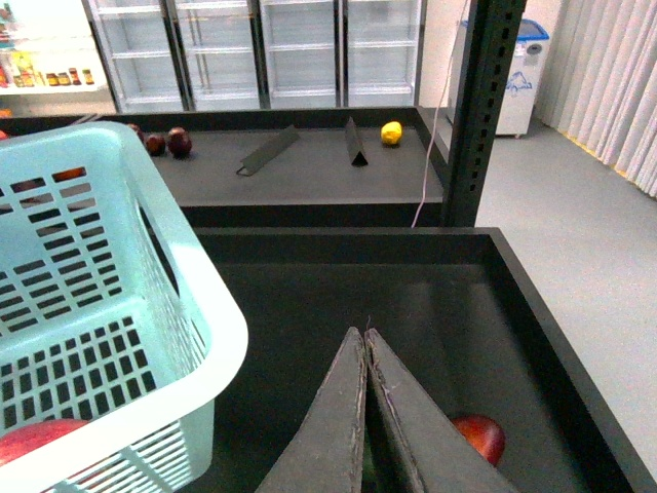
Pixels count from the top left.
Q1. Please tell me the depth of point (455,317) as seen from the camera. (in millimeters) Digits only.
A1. 681

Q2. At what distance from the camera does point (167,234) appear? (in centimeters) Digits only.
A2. 24.7

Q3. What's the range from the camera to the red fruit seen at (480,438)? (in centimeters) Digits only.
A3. 44.3

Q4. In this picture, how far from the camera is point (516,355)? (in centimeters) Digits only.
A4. 61.0

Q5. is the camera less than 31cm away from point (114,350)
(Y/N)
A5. N

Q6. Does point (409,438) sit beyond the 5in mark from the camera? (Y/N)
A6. N

